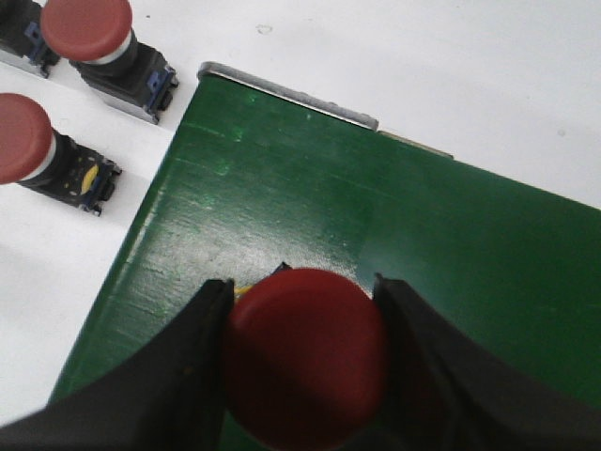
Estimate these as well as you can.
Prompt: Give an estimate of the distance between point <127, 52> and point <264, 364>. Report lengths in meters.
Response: approximately 0.167 m

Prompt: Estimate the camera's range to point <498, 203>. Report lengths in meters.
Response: approximately 0.180 m

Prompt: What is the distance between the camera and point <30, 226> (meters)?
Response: approximately 0.251 m

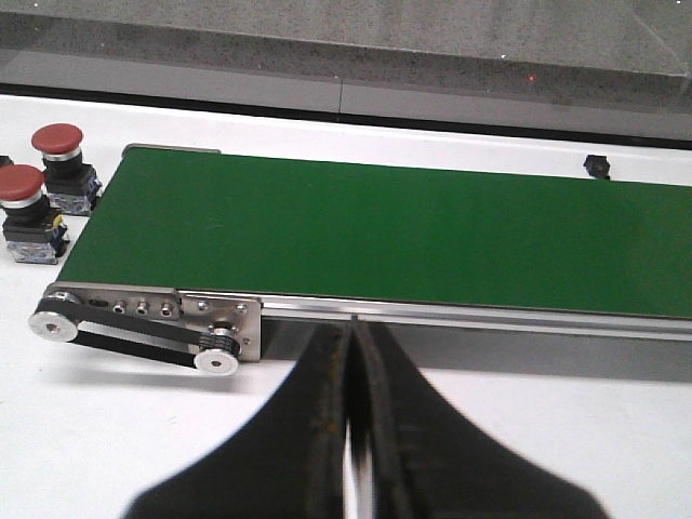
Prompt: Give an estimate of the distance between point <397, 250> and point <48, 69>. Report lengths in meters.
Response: approximately 0.470 m

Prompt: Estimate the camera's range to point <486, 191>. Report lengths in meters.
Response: approximately 0.437 m

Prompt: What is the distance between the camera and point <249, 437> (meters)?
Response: approximately 0.071 m

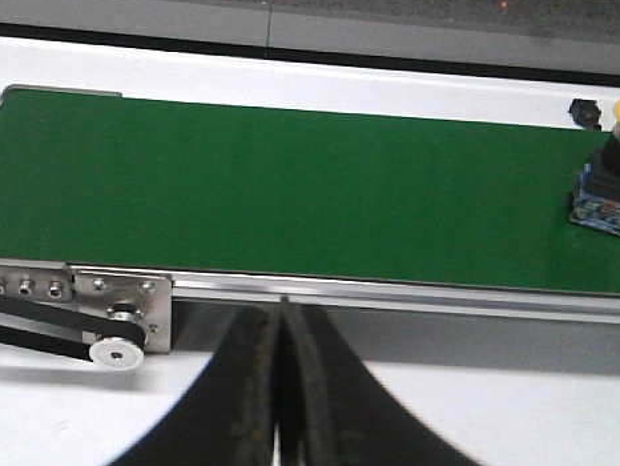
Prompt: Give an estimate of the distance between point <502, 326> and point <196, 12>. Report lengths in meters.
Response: approximately 0.379 m

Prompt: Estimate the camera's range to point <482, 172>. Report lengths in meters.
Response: approximately 0.422 m

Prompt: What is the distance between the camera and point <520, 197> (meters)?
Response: approximately 0.408 m

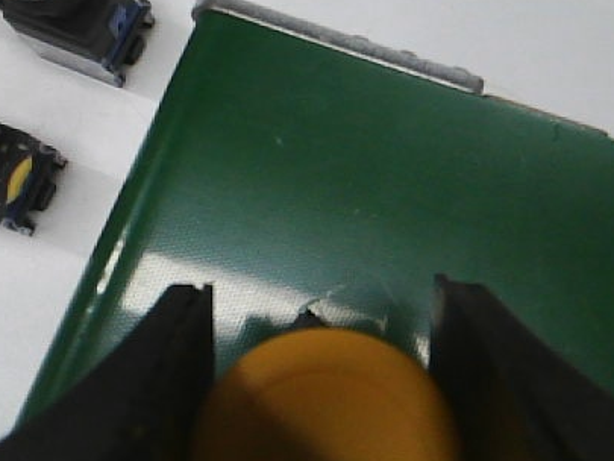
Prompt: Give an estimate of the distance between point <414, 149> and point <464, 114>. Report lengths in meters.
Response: approximately 0.016 m

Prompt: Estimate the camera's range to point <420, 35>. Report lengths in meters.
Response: approximately 0.265 m

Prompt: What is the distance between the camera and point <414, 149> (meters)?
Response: approximately 0.184 m

